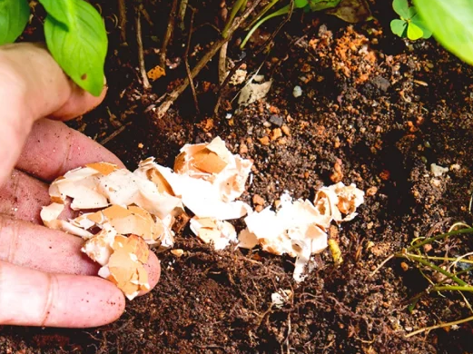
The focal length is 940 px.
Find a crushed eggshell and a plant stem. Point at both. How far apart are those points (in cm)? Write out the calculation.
Crushed eggshell: at (180, 200), depth: about 36.5 cm
Plant stem: at (241, 4), depth: about 33.5 cm
Difference across the image: about 7.3 cm
Depth difference = 36.5 - 33.5 = 3.0 cm
Total distance = sqrt(difference across the image^2 + depth difference^2) = sqrt(7.3^2 + 3.0^2) = 7.9 cm
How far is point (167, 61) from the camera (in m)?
0.378
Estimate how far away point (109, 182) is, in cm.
36.3
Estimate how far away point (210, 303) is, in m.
0.357
